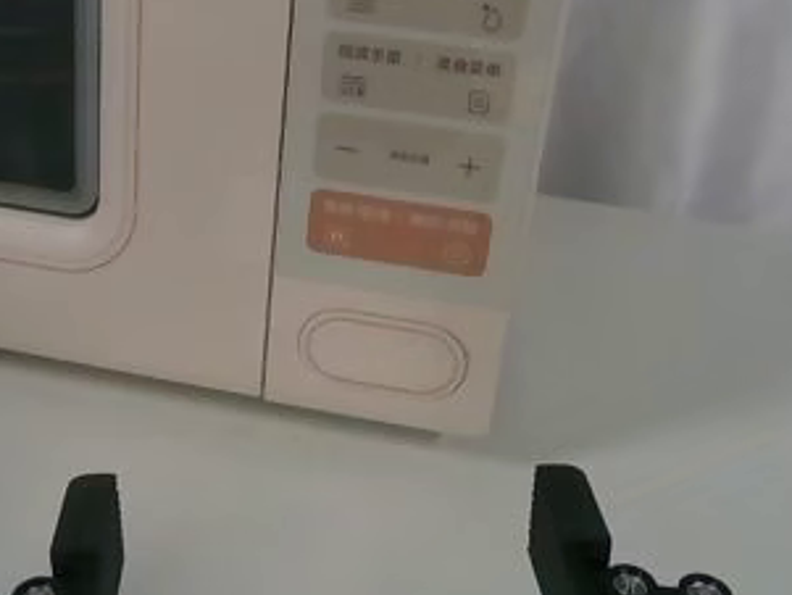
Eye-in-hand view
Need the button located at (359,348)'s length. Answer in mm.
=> 56
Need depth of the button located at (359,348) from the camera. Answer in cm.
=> 35.6
